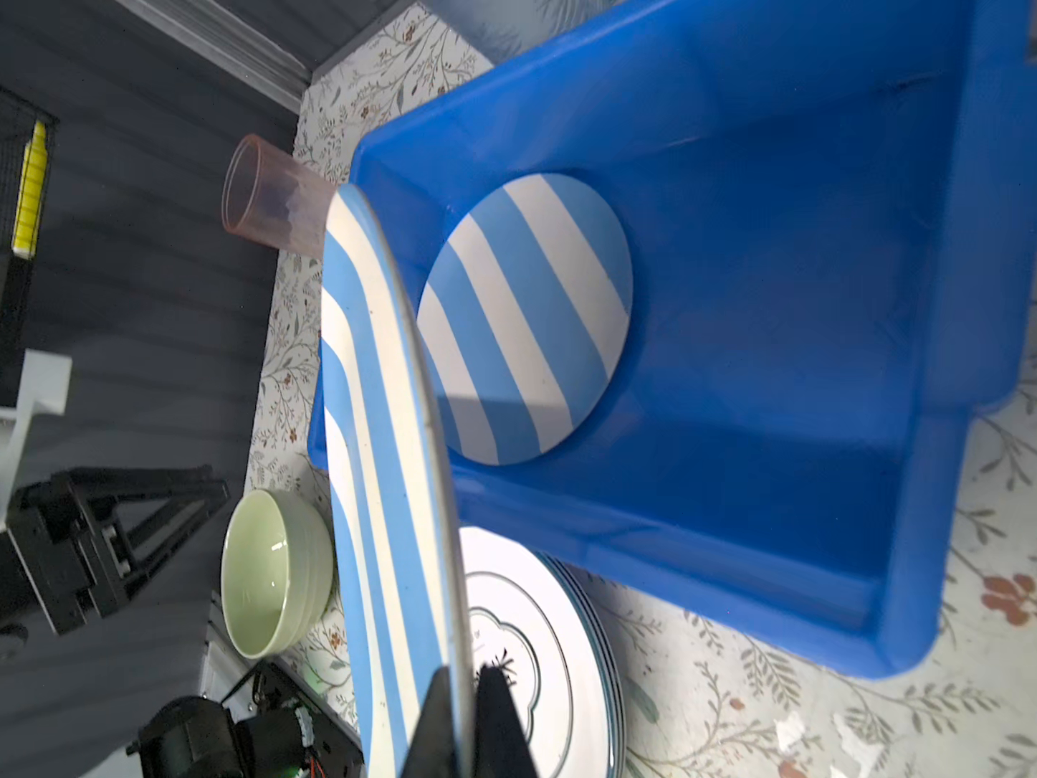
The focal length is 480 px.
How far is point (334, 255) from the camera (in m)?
0.130
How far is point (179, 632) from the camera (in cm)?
70.3
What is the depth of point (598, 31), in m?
0.232
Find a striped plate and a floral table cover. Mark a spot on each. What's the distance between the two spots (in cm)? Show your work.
Striped plate: pixel (527, 294), depth ≈ 34.7 cm
Floral table cover: pixel (1014, 751), depth ≈ 18.1 cm
Difference in the image plane ≈ 25.9 cm
Depth difference = 34.7 - 18.1 = 16.6 cm
Straight-line distance = sqrt(difference in the image plane^2 + depth difference^2) = sqrt(25.9^2 + 16.6^2) = 30.8 cm
